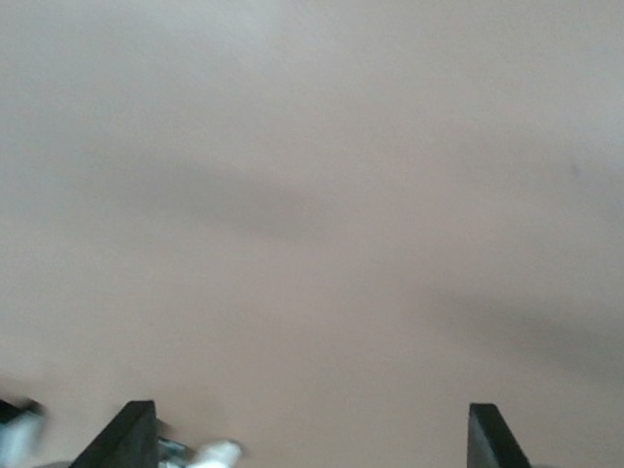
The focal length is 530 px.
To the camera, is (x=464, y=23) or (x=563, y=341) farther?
(x=563, y=341)

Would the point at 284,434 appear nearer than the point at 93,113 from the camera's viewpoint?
No

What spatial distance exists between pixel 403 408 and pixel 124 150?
0.846 feet

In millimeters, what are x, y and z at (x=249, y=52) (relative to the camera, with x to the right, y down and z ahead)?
(-38, -110, 323)

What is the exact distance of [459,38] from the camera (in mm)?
293

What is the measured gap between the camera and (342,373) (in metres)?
0.37

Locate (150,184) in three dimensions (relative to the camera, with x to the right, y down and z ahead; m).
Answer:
(-0.108, -0.033, 0.362)

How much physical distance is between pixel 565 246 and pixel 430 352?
0.360 feet

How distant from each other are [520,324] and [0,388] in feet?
1.33

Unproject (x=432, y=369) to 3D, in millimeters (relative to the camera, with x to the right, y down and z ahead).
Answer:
(81, 91, 351)

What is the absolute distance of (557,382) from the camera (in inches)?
13.11

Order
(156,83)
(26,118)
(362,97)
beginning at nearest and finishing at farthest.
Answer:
1. (362,97)
2. (156,83)
3. (26,118)

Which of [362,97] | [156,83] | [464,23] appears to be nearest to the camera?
[464,23]

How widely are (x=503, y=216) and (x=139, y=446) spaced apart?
244 mm

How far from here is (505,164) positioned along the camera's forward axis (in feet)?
1.00

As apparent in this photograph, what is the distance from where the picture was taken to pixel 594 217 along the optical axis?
0.30 metres

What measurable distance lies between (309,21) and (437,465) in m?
0.31

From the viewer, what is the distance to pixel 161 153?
1.164 feet

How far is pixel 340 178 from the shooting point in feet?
1.08

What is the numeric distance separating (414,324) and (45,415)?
31.0 centimetres

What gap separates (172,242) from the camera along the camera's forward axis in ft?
1.22

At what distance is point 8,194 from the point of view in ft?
1.28
